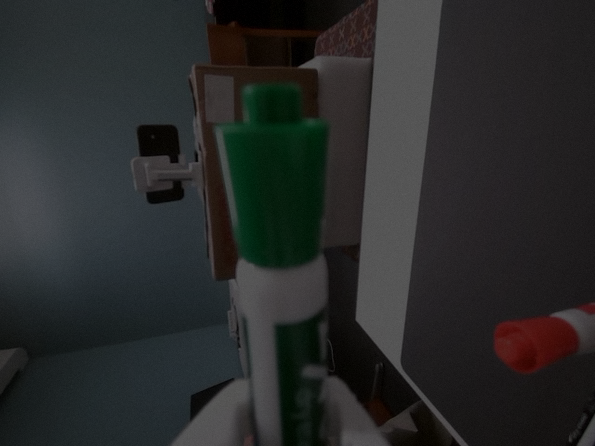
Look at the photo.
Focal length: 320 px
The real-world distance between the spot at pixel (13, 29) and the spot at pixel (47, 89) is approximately 46 cm.
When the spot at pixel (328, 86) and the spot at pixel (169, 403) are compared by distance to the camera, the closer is the spot at pixel (328, 86).
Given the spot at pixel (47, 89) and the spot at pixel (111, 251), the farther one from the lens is the spot at pixel (111, 251).
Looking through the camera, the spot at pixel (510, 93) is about 23 cm away.
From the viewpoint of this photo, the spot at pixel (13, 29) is 229 cm away.
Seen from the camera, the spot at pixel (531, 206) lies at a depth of 22 cm.
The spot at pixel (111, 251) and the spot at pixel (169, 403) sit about 147 cm from each other.
